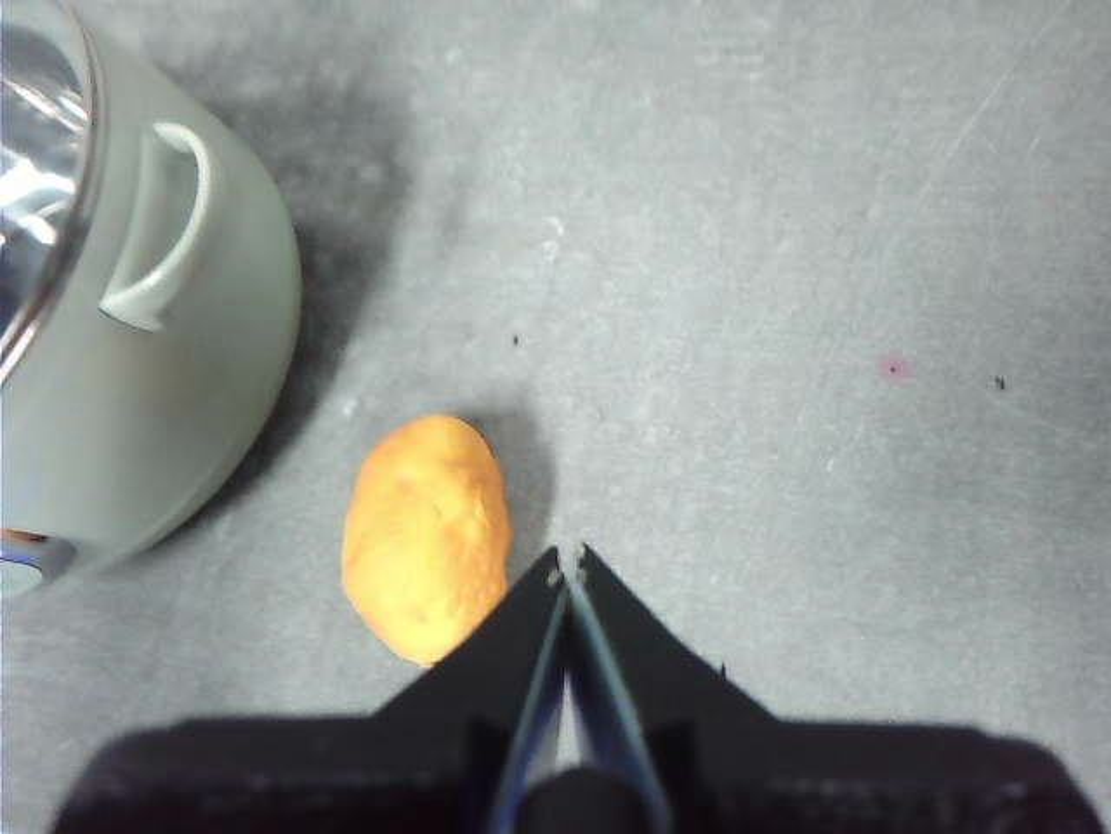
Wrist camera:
> What's the actual width across the potato at (429,537) (cm)? Reply in plain English.
Around 6.4 cm, I'd say.
> Longest visible extent of the potato at (429,537) (cm)? Reply in plain English.
Roughly 9.3 cm at its longest.
> Could you estimate how far the potato at (429,537) is from the camera (cm)? Reply in plain English.
It's roughly 28.2 cm from the lens.
